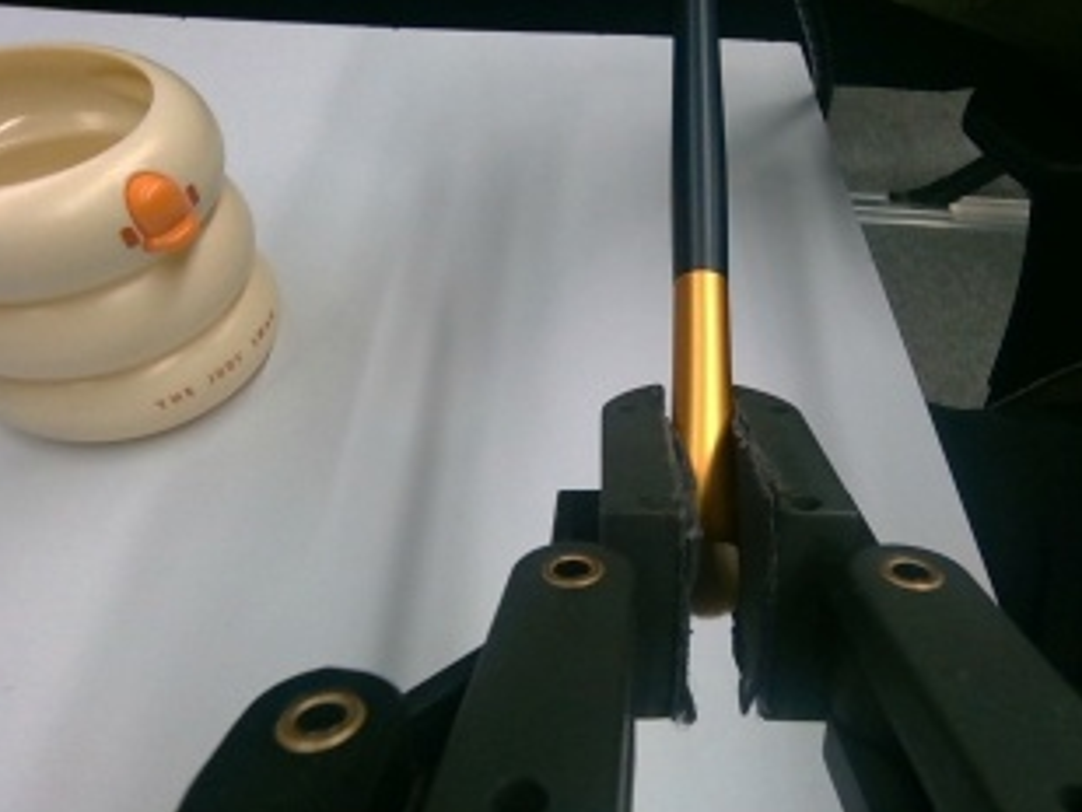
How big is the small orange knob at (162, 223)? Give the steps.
Actual size ≈ 2.0 cm
Edges: (162, 176), (162, 250)
Size in the image = 250 - 176 = 74 px
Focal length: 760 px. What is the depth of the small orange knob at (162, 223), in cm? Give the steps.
Distance from the camera = focal length * actual size / size in the image = 760 * 2.0 / 74 = 20.5 cm
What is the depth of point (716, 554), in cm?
9.3
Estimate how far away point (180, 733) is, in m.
0.21
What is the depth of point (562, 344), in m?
0.31
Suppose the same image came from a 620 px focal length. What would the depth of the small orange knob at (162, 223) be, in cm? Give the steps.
Distance from the camera = focal length * actual size / size in the image = 620 * 2.0 / 74 = 16.8 cm
